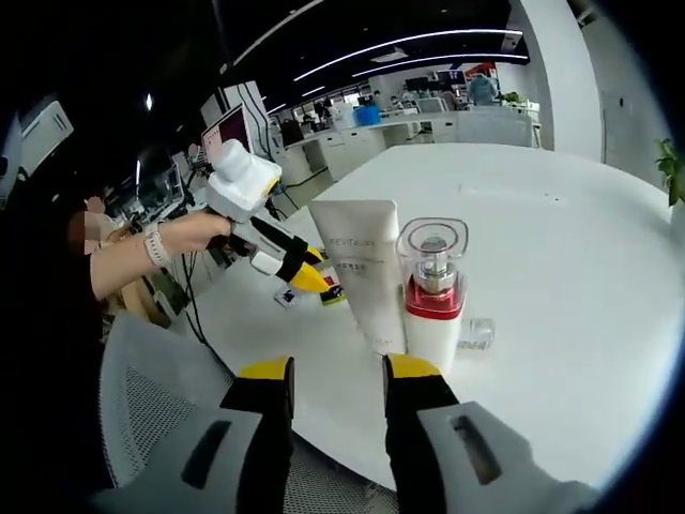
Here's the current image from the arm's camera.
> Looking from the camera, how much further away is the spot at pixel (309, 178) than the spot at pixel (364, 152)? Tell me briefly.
The gap is 104.0 centimeters.
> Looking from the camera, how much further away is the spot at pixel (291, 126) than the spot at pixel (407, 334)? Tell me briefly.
The gap is 293.2 centimeters.
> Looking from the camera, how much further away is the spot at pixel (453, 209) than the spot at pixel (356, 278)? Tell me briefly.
The gap is 27.7 centimeters.
